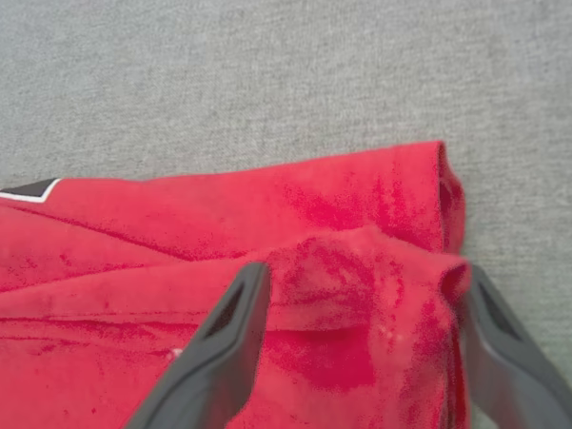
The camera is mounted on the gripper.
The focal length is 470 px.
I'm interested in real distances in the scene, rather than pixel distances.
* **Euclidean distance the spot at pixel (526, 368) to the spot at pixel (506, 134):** 83mm
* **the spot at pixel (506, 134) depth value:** 131mm
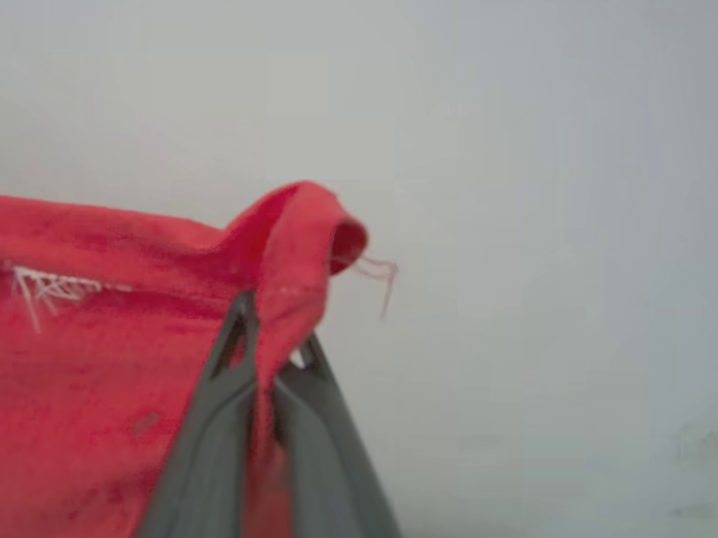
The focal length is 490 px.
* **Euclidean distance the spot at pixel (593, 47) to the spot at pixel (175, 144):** 288mm
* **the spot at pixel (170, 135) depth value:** 351mm
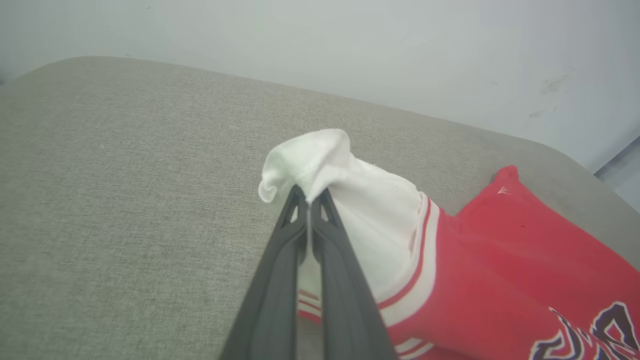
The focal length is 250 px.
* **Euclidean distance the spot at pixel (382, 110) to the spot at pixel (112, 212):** 404mm
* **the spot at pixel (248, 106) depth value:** 341mm
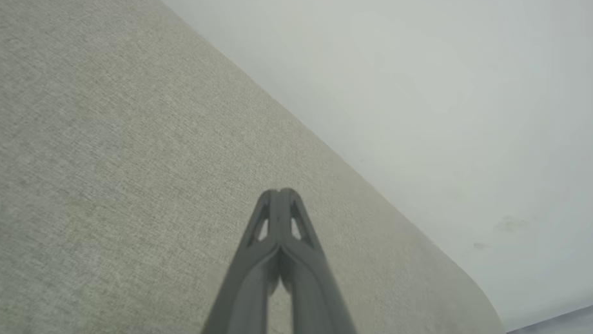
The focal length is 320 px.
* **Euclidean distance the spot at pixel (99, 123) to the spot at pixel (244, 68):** 431mm
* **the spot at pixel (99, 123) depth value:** 204mm
